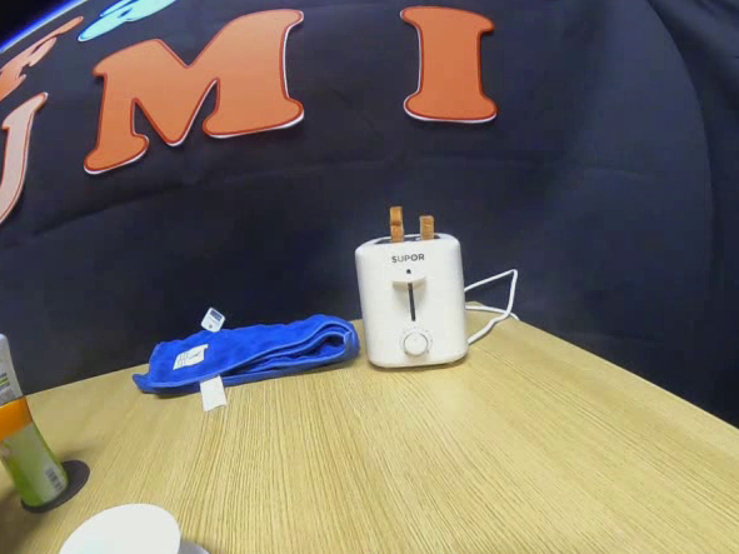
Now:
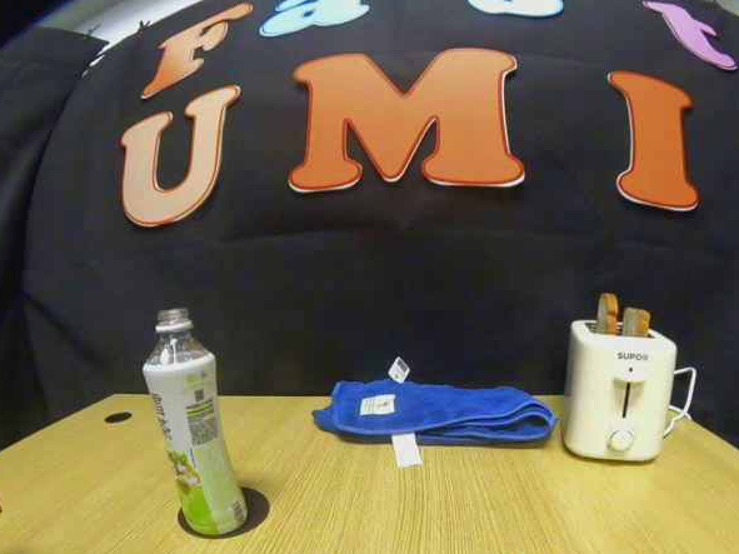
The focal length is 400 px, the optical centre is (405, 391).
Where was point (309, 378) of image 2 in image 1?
[134, 349]
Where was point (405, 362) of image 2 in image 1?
[219, 311]
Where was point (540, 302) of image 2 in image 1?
[341, 230]
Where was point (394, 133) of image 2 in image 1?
[177, 101]
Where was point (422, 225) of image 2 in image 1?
[210, 179]
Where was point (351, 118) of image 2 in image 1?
[139, 96]
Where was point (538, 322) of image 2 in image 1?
[342, 249]
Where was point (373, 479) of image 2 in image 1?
[179, 427]
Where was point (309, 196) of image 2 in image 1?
[103, 176]
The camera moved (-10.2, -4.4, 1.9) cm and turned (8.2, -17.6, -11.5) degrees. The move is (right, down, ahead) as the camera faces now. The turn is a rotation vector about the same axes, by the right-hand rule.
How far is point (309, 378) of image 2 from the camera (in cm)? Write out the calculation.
Same point in image 1: (134, 349)
Lens distortion: too large to triangulate
Depth ≈ 77.4 cm
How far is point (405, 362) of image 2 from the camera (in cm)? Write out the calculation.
Same point in image 1: (219, 311)
Lens distortion: too large to triangulate
Depth ≈ 75.4 cm
